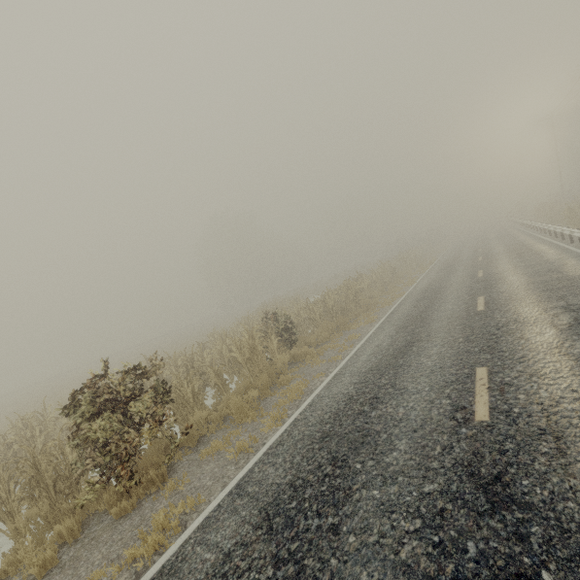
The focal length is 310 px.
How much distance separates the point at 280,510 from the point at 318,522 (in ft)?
2.10

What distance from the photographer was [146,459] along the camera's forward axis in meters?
6.22

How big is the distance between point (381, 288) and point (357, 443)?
56.9 ft

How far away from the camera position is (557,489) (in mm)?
2919

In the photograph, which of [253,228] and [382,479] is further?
[253,228]

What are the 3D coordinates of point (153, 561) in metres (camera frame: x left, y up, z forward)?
(1.83, -3.64, 4.15)

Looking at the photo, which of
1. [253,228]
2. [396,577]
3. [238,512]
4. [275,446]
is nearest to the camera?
[396,577]

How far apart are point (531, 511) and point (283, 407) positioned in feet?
18.4

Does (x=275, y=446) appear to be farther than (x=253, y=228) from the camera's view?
No

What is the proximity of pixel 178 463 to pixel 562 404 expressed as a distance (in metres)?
6.96

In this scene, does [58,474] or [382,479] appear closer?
[382,479]

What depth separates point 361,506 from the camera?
3.52 meters

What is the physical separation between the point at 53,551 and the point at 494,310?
35.5ft

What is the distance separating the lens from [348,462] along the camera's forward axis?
4389 mm

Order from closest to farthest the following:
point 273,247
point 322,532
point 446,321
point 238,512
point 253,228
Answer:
point 322,532 → point 238,512 → point 446,321 → point 253,228 → point 273,247

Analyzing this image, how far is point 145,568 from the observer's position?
4076 millimetres

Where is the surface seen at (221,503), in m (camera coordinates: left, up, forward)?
(1.03, -3.19, 4.62)

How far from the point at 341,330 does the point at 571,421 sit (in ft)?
32.3

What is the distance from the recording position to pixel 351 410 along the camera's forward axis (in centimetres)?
593

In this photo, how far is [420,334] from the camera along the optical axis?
29.2ft

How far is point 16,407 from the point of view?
84.7ft

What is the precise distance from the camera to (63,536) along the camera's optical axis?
17.5ft

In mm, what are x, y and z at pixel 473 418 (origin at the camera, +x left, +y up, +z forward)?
(-2600, -1820, 4361)
